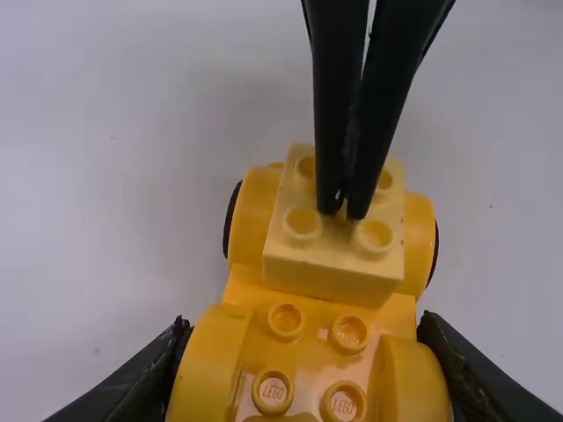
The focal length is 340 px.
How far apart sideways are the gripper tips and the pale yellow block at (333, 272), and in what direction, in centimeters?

1cm right.

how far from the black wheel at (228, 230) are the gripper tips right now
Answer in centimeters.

4cm.

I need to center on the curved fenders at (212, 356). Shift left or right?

Left.

